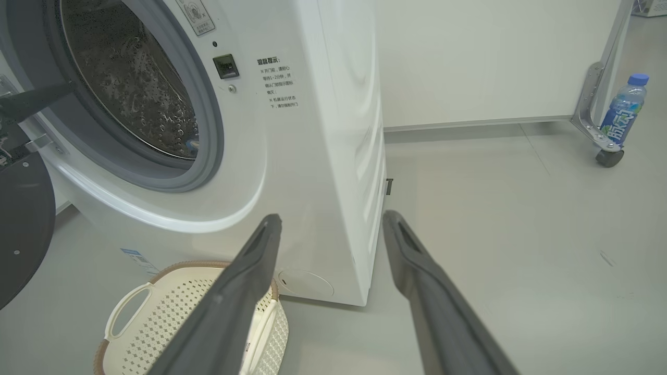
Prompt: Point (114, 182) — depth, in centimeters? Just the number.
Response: 42.8

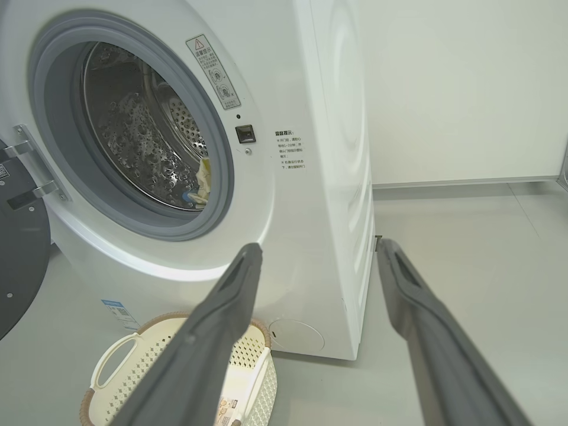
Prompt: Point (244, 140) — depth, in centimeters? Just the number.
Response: 37.0

